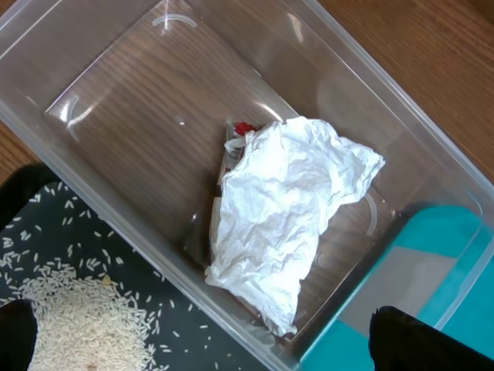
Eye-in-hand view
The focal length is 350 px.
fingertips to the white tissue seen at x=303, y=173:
20 centimeters
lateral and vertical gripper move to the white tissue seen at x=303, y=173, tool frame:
8 centimeters right and 3 centimeters down
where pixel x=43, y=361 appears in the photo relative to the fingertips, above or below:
below
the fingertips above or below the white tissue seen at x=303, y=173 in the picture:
below
